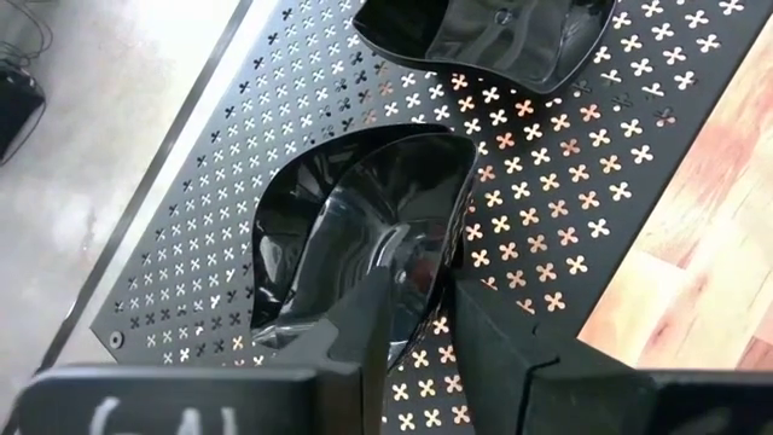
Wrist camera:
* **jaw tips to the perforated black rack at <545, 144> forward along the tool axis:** 65 mm
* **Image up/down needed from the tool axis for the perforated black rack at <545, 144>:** Up
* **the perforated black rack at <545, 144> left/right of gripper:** Right
